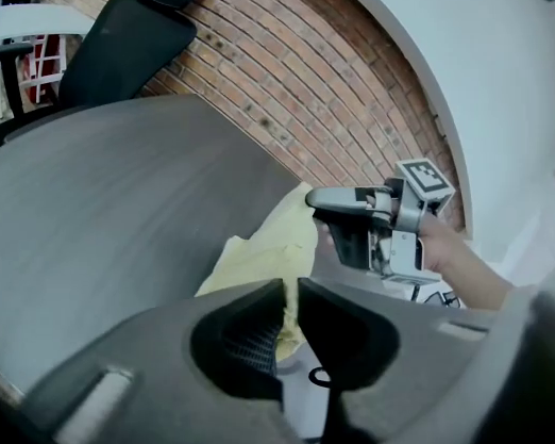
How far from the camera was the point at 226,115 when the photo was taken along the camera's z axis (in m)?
0.553

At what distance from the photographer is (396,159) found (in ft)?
1.949

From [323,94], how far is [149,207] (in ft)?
2.089

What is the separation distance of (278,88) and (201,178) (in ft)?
1.503

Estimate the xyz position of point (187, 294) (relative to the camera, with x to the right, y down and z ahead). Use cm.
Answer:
(-11.7, 9.6, 19.2)

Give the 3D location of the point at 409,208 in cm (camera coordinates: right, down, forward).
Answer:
(13.7, -1.1, 13.6)

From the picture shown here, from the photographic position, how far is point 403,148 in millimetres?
554

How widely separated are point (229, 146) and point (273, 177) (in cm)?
18.1

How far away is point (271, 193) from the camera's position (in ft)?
1.562

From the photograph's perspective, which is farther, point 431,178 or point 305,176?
point 305,176

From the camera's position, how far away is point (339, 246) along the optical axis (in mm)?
206

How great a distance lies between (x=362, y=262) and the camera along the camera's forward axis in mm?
191

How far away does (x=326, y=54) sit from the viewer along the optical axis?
371 millimetres

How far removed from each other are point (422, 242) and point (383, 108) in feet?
2.057

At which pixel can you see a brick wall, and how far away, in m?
(292, 72), 0.431 m

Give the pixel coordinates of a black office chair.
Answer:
(122, 33)

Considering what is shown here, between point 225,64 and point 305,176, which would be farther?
point 305,176

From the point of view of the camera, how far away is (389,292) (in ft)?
3.590

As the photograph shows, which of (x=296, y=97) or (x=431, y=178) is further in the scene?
(x=296, y=97)
